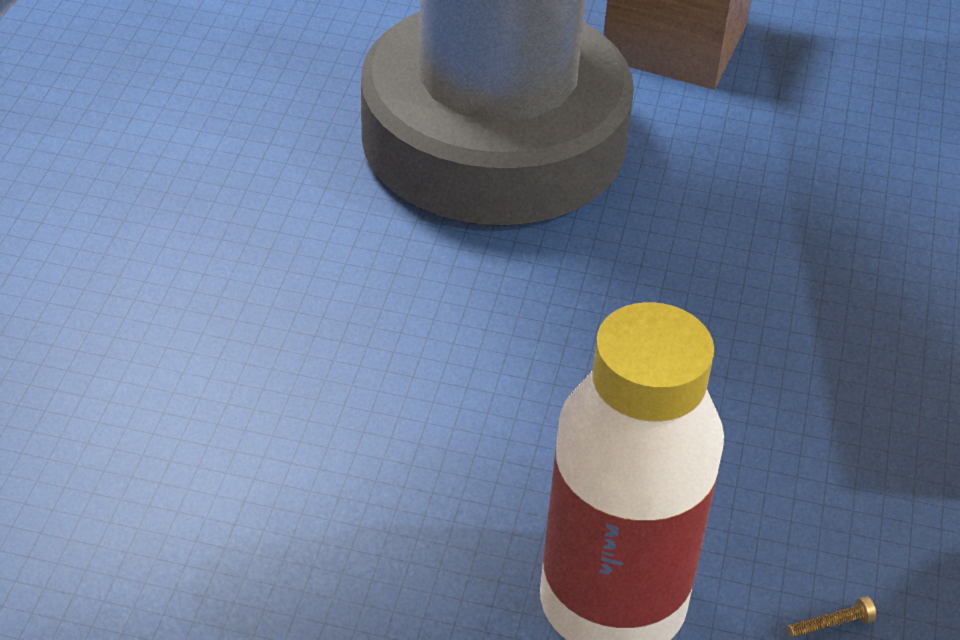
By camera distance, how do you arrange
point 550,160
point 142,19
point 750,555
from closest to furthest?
point 750,555 < point 550,160 < point 142,19

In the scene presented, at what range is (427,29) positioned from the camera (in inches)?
24.10

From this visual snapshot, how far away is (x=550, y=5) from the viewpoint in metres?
0.590

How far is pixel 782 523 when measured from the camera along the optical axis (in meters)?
0.541

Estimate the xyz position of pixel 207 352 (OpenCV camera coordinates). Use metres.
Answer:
(-0.092, 0.011, 0.582)

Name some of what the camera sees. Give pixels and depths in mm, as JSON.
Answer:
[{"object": "bottle", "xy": [632, 480], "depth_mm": 449}]

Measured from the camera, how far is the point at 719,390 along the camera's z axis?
22.83 inches

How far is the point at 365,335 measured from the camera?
0.591 m

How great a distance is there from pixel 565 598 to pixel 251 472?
0.114m

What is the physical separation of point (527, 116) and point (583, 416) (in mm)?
194

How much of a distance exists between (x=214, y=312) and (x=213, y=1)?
183mm

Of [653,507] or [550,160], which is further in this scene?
[550,160]

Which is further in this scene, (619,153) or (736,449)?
(619,153)

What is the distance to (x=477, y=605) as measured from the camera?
0.515 m

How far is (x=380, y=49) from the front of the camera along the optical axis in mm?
646

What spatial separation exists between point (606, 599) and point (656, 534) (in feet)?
0.106

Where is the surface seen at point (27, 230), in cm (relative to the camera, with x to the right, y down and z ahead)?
(-16.2, -3.2, 62.0)

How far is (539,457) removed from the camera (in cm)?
55.6
